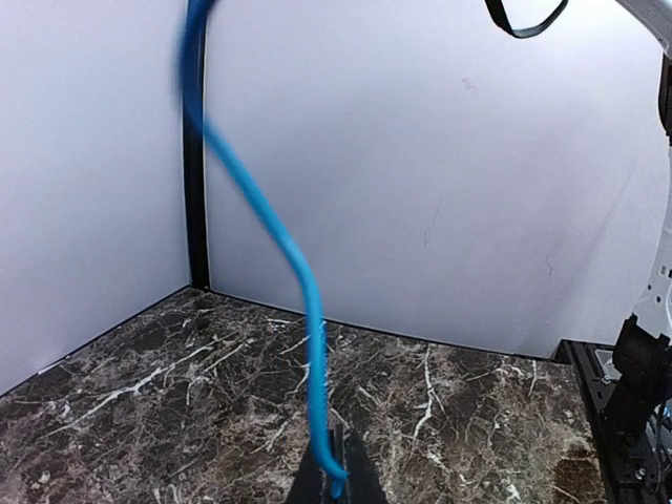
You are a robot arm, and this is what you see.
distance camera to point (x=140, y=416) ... 34.8 centimeters.
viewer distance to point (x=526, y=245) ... 50.5 centimeters.
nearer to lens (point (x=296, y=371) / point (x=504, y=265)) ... Point (x=296, y=371).
